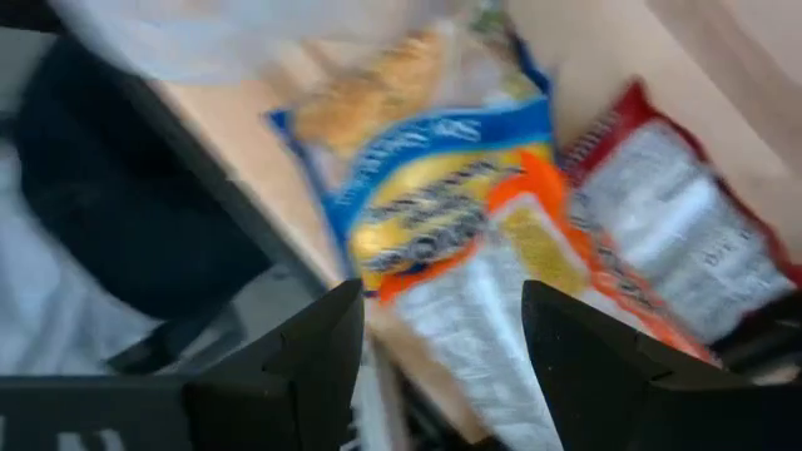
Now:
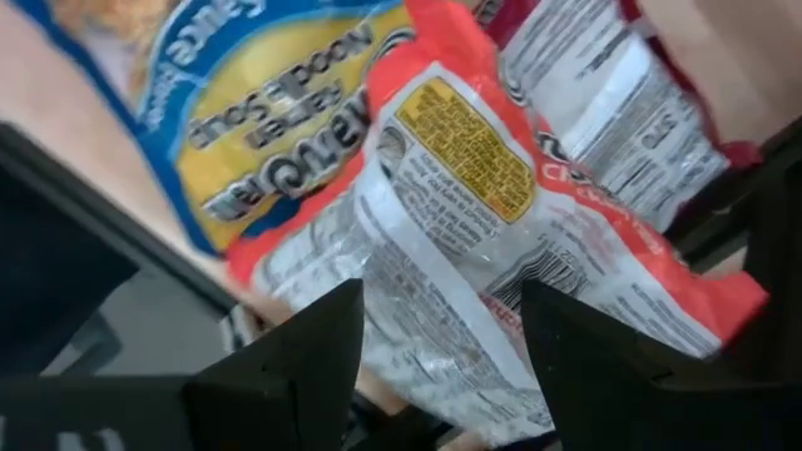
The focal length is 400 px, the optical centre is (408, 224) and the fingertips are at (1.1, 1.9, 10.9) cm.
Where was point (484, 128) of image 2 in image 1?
[552, 242]
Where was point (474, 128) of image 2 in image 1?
[545, 241]
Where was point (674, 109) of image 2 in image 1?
[735, 236]
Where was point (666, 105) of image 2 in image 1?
[726, 233]
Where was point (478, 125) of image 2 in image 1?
[548, 240]
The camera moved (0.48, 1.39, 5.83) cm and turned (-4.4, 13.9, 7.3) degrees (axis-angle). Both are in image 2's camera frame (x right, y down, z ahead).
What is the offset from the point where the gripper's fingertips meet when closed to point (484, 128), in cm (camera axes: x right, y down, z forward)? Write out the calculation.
In image 1: (552, 242)
Lens distortion: small
With the camera's turn undone = (552, 242) rotated by (4.4, -13.9, -7.3) degrees = (449, 200)
Disparity in y = 200 - 128 = 72 px
Pixels from centre = 200 - 224 = -24 px
Depth = (focal length * move down - pixels from centre * move ahead) / disparity = (400 * 1.39 - (-24) * 5.83) / 72 = (556 - (-139.92)) / 72 = 695.92 / 72 = 9.7 cm
Right of the camera = (x - centre x) * depth / focal length = (484 - 408) * 9.7 / 400 = 1.8 cm
Down from the camera = (y - centre y) * depth / focal length = (128 - 224) * 9.7 / 400 = -2.3 cm
Offset = (right, down, depth) - fingertips = (1.8, -2.3, 9.7) - (1.1, 1.9, 10.9) = (0.7, -4.2, -1.2) cm
If I closed now, would that point be between the fingertips? no
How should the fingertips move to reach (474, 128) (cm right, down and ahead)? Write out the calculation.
In image 1: (545, 241)
Lens distortion: small
With the camera's turn undone = (545, 241) rotated by (4.4, -13.9, -7.3) degrees = (442, 199)
Disparity in y = 199 - 128 = 71 px
Pixels from centre = 199 - 224 = -25 px
Depth = (focal length * move down - pixels from centre * move ahead) / disparity = (400 * 1.39 - (-25) * 5.83) / 71 = (556 - (-145.75)) / 71 = 701.75 / 71 = 9.9 cm
Right of the camera = (x - centre x) * depth / focal length = (474 - 408) * 9.9 / 400 = 1.6 cm
Down from the camera = (y - centre y) * depth / focal length = (128 - 224) * 9.9 / 400 = -2.4 cm
Offset = (right, down, depth) - fingertips = (1.6, -2.4, 9.9) - (1.1, 1.9, 10.9) = (0.5, -4.3, -1.0) cm
If I closed now, would that point be between the fingertips? no
